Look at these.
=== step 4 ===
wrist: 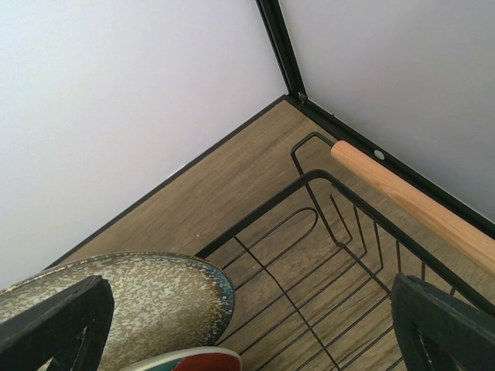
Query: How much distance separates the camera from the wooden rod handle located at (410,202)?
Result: 0.222 m
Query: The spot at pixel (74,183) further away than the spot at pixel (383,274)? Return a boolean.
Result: true
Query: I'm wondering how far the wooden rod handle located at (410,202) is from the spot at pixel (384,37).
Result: 0.253 m
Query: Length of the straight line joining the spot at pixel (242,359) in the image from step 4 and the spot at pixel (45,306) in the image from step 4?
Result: 0.374 m
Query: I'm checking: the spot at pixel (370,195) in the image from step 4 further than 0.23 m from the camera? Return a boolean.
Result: true
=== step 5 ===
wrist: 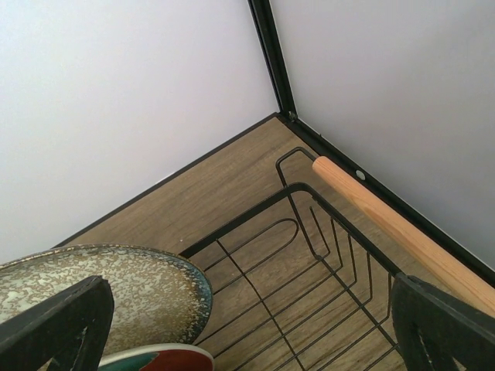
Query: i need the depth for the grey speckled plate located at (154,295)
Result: 0.322 m
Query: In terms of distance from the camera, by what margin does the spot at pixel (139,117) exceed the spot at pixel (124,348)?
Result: 0.247 m
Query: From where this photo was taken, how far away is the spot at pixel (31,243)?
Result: 0.654 m
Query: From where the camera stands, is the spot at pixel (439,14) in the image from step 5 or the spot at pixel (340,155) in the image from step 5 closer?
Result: the spot at pixel (439,14) in the image from step 5
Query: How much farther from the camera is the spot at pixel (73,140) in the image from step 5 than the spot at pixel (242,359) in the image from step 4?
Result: 0.181 m
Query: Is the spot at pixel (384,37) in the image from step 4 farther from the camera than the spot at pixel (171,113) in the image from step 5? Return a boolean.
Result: false
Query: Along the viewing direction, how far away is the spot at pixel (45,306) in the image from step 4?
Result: 0.071 m
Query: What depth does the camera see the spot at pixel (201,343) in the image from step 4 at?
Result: 0.380 m
